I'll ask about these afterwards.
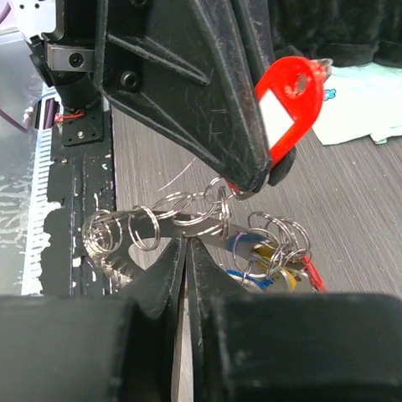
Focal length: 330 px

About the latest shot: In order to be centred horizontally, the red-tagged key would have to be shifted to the left.
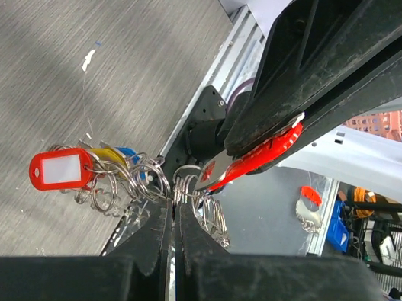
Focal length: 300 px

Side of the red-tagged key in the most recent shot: left.
